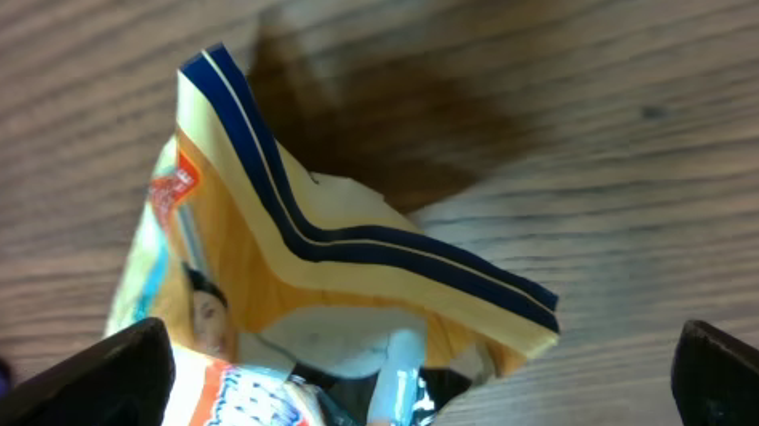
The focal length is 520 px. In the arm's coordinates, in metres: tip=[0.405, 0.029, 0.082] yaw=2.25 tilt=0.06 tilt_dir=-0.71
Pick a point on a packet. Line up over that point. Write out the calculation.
Packet: at (345, 321)
Spot straight below the gripper: (436, 150)
Gap right in the image ≈ -0.020 m
Gap up in the image ≈ -0.016 m
Image right, in the arm's axes = (cos(yaw), sin(yaw)) = (cos(2.25), sin(2.25)) = (-0.628, 0.778)
Image up, in the arm's axes = (-sin(yaw), cos(yaw)) = (-0.778, -0.628)
Move = gap right · image right + gap up · image up = -0.020 · (-0.628, 0.778) + (-0.016) · (-0.778, -0.628) = (0.025, -0.006) m
Target = tip + move = (0.405, 0.029) + (0.025, -0.006) = (0.430, 0.023) m
Distance to move = √(0.025² + (-0.006)²) = 0.026 m
Lined up to begin with (within 0.02 m)? 0.026 ≥ 0.02, so no
